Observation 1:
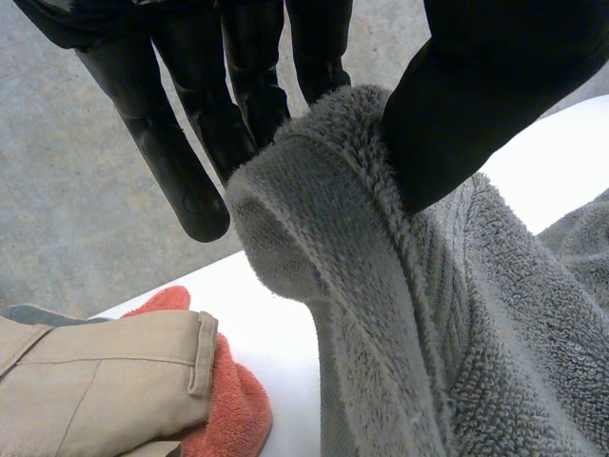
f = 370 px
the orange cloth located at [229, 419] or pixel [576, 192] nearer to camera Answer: The orange cloth located at [229, 419].
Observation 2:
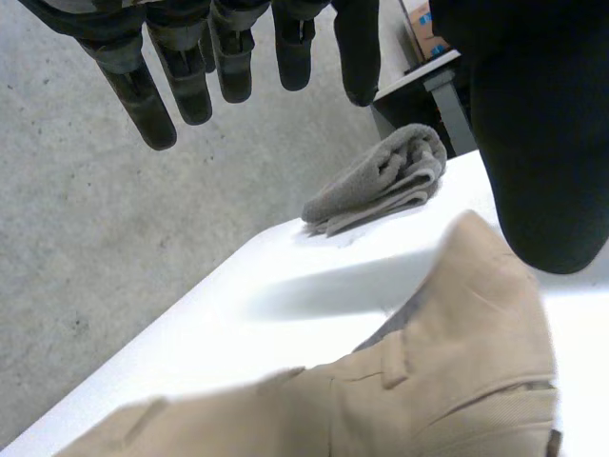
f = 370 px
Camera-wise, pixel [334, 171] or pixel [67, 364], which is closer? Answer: Pixel [67, 364].
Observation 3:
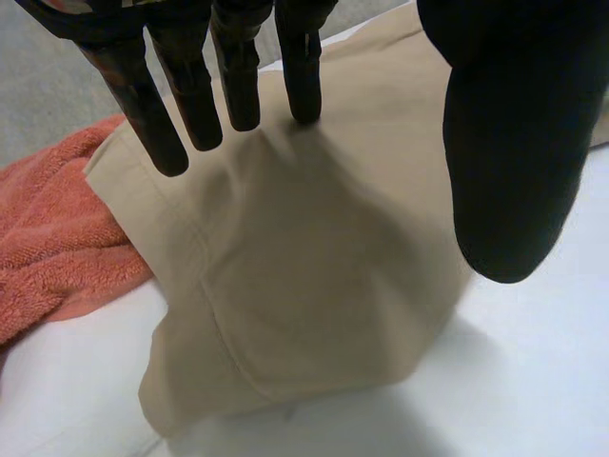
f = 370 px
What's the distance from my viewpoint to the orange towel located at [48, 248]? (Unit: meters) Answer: 0.223 m.
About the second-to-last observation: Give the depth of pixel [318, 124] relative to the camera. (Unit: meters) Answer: 1.264 m.
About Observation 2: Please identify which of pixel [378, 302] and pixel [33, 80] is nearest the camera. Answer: Pixel [378, 302].
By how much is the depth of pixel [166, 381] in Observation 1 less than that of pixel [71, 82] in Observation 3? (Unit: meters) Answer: 0.308 m.
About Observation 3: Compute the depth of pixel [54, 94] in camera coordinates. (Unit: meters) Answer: 0.543 m.
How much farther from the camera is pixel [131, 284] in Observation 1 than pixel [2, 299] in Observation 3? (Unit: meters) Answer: 0.427 m.
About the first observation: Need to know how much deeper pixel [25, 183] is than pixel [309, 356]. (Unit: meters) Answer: 0.225 m.
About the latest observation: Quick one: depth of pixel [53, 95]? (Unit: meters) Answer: 0.542 m.
